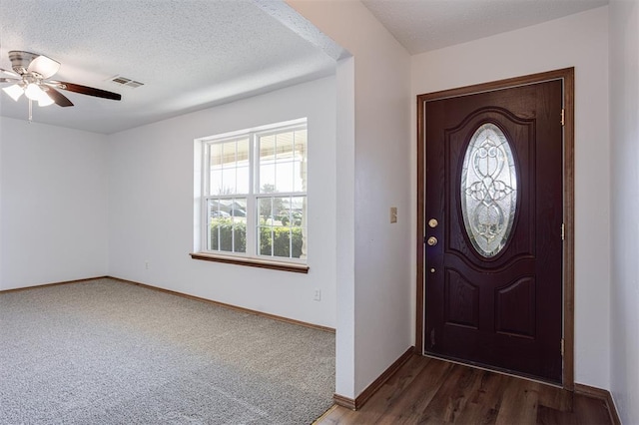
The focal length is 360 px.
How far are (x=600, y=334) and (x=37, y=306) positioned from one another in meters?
5.76

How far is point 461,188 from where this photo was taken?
2.77 metres

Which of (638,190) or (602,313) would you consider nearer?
(638,190)

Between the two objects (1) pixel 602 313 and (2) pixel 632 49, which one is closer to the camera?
(2) pixel 632 49

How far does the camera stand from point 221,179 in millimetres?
4766

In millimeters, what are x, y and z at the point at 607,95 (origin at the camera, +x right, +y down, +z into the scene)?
(1823, -743, 2252)

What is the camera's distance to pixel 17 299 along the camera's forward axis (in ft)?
15.7

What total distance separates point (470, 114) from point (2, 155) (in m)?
6.27

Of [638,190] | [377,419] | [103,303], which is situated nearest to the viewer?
[638,190]

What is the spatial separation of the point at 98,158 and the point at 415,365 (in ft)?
20.1

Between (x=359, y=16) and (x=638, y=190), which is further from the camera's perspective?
(x=359, y=16)

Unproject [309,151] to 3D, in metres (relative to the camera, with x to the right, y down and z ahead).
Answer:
(-0.11, -0.64, 3.72)

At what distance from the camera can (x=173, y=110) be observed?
476cm

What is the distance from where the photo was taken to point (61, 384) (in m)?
2.45

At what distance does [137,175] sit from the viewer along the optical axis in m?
5.72

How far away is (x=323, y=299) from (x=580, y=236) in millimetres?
2243

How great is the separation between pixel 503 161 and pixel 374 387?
1852 mm

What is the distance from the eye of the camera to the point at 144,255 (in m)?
5.60

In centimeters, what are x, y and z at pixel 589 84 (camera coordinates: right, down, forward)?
(175, -83, 231)

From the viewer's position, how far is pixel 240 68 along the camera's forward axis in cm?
336

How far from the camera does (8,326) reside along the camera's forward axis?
12.1 feet

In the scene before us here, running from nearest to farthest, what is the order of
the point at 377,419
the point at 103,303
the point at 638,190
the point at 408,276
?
the point at 638,190 < the point at 377,419 < the point at 408,276 < the point at 103,303

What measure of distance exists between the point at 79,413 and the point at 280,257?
2.31 meters
